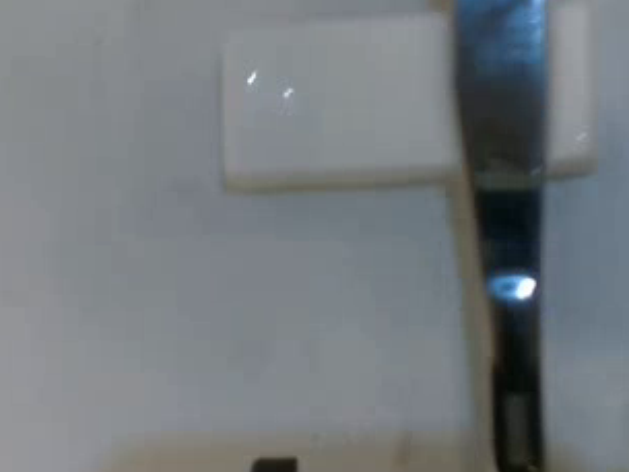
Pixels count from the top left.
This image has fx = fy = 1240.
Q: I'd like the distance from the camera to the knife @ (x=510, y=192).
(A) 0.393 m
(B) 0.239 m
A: (B)
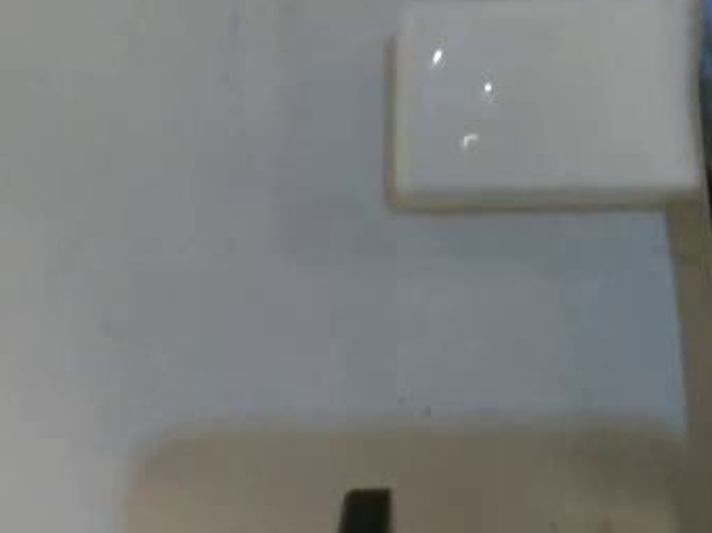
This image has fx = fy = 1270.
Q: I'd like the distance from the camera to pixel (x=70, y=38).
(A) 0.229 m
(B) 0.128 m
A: (A)
